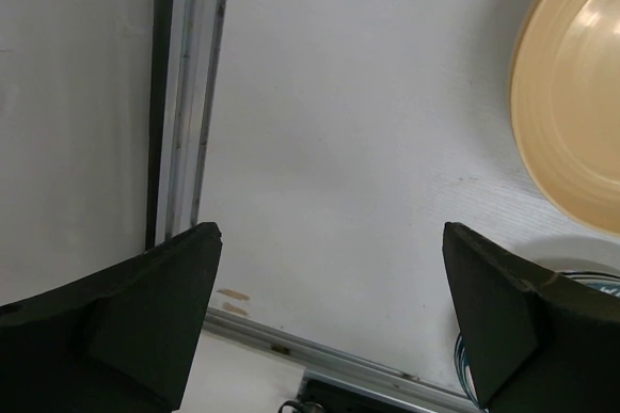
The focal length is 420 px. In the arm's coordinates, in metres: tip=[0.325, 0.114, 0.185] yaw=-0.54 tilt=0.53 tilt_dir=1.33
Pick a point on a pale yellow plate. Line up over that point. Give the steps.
Pale yellow plate: at (595, 85)
Going straight down, the gripper lands at: (374, 122)
Offset right in the picture ≈ 0.137 m
Offset up in the picture ≈ 0.031 m
Picture right, in the arm's axes = (cos(yaw), sin(yaw)) = (cos(-0.54), sin(-0.54)) = (0.858, -0.514)
Picture up, in the arm's axes = (-sin(yaw), cos(yaw)) = (0.514, 0.858)
Move = offset right × picture right + offset up × picture up = 0.137 × (0.858, -0.514) + 0.031 × (0.514, 0.858) = (0.133, -0.044) m
New position = tip + move = (0.325, 0.114) + (0.133, -0.044) = (0.458, 0.070) m
Length of the move = √(0.133² + (-0.044)²) = 0.140 m
Lined up to begin with (within 0.02 m)? 0.140 ≥ 0.02, so no
